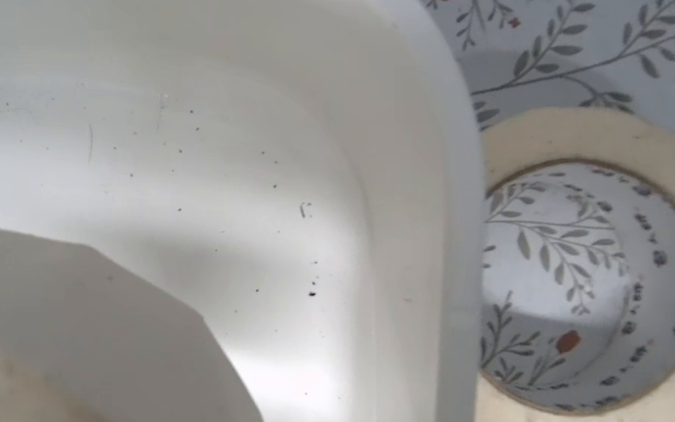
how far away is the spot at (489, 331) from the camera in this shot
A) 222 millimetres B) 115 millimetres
A
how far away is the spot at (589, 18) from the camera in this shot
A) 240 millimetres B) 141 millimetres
A
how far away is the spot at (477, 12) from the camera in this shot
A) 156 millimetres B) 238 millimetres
B
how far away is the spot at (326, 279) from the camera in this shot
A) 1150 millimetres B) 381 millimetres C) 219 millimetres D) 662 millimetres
C
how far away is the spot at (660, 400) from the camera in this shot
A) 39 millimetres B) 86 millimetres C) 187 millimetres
C
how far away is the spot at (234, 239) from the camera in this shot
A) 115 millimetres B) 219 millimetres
B
